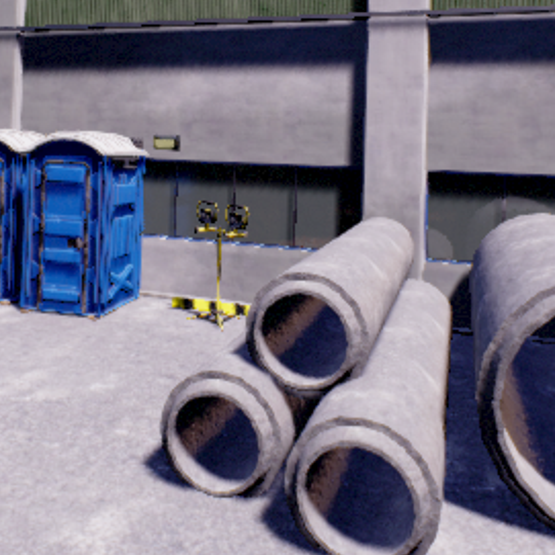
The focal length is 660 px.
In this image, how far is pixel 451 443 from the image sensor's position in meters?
7.08

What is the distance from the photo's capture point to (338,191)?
37.5ft

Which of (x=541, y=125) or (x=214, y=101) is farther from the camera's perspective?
(x=214, y=101)

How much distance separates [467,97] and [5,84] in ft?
29.2

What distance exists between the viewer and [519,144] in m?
10.4

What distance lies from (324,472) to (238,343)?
144 centimetres

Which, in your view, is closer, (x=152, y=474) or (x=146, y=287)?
(x=152, y=474)

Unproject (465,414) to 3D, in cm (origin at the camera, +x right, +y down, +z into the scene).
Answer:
(200, 137, 782)

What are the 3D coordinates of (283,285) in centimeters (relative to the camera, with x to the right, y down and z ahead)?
(3, 2, 577)

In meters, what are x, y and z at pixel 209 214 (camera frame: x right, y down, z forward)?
(-1.14, -1.11, 10.88)

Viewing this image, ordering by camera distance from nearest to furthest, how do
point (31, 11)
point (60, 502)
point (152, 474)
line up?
point (60, 502), point (152, 474), point (31, 11)

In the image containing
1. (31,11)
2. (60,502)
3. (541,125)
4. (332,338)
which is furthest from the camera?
(31,11)

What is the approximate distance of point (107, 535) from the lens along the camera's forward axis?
513 centimetres

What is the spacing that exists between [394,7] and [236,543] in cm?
839

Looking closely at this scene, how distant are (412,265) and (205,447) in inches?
228

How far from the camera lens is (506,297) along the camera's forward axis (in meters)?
5.99

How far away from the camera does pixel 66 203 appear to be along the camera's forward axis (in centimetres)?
1044

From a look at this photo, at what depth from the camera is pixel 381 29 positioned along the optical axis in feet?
34.1

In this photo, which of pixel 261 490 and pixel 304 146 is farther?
pixel 304 146

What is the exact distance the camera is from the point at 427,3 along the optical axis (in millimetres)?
10173

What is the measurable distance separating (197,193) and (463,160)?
4723 mm

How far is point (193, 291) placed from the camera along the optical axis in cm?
1236

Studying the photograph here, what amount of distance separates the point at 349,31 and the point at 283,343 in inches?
258
